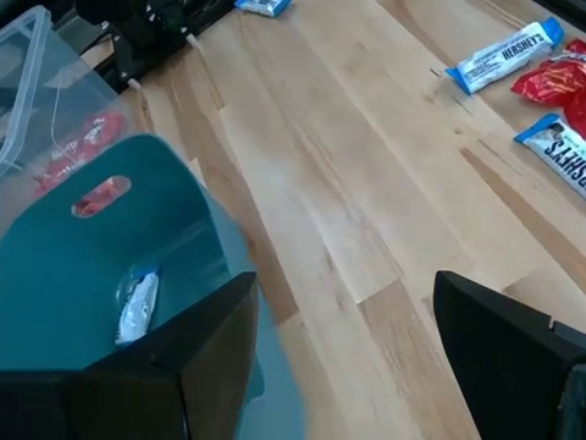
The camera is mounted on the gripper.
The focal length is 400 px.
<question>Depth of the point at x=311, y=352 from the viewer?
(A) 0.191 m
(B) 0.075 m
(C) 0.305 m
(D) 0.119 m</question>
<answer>(C)</answer>
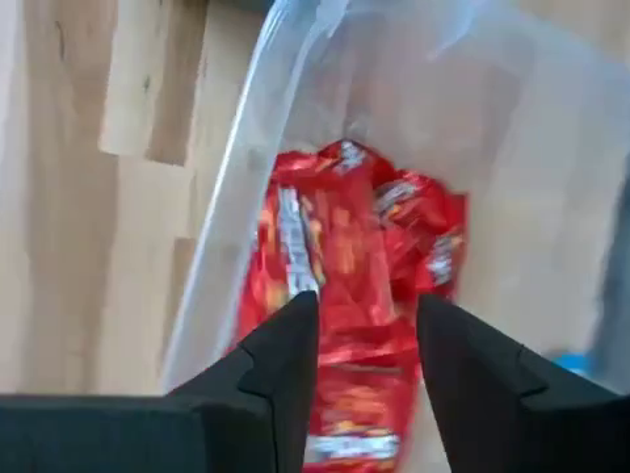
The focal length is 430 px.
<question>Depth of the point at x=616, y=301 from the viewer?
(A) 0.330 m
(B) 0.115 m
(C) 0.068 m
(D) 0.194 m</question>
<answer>(A)</answer>
